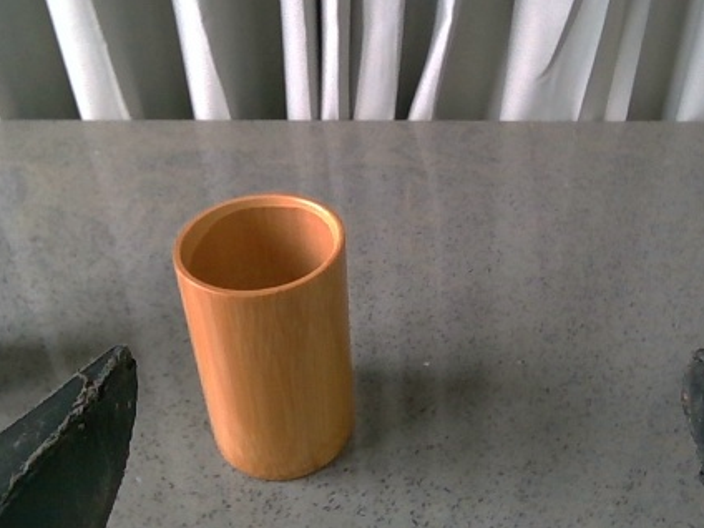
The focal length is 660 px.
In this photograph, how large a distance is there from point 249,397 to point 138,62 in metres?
0.501

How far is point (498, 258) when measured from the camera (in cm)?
50.4

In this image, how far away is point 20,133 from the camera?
0.691m

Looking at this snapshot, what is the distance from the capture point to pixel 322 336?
0.310 meters

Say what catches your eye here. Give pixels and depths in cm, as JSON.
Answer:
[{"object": "holder", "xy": [266, 331], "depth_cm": 29.2}]

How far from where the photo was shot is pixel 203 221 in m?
0.328

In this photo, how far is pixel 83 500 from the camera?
0.085 meters

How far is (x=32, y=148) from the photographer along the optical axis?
2.178ft

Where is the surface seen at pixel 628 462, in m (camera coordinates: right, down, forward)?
(0.149, 0.107, 0.362)

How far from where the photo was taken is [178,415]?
394 millimetres

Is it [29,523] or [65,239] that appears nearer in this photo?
[29,523]

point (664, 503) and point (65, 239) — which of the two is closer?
point (664, 503)

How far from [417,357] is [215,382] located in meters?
0.148

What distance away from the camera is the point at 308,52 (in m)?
0.653

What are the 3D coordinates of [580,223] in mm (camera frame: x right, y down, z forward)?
(186, -34, 538)

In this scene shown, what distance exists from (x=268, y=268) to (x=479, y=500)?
16.2 centimetres

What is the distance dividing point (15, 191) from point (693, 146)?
645mm

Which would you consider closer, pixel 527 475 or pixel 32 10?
pixel 527 475
